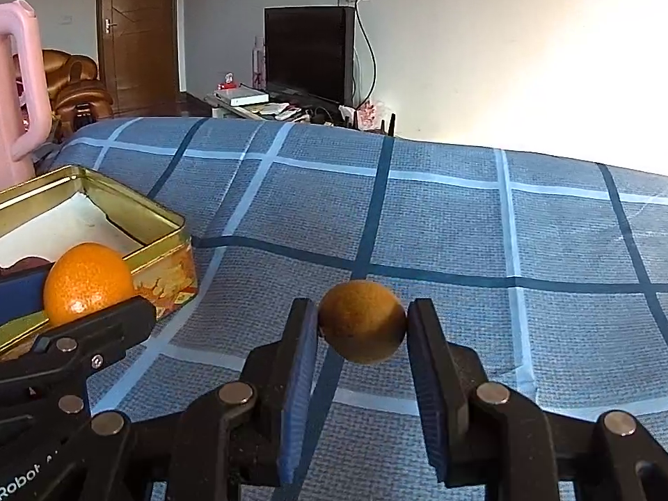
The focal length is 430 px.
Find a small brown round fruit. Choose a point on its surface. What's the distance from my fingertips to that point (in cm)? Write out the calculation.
Where the fingertips would meet: at (362, 318), depth ~ 12.9 cm
Small brown round fruit: at (362, 331), depth ~ 11.6 cm
Ahead = object depth - fingertip depth = 11.6 - 12.9 = -1.3 cm
Right of the fingertips ~ 0.0 cm
Down from the fingertips ~ 0.0 cm
Distance = sqrt(ahead**2 + right**2 + down**2) = sqrt((-1.3)**2 + 0.0**2 + 0.0**2) = 1.3 cm
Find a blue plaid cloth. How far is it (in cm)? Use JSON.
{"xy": [563, 279], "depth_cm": 27.7}
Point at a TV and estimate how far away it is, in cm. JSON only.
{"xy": [309, 60], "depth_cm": 193.9}
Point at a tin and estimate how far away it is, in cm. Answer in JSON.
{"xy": [145, 216], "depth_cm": 29.7}
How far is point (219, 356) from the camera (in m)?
0.218
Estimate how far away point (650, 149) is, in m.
0.991
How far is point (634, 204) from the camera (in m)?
0.322
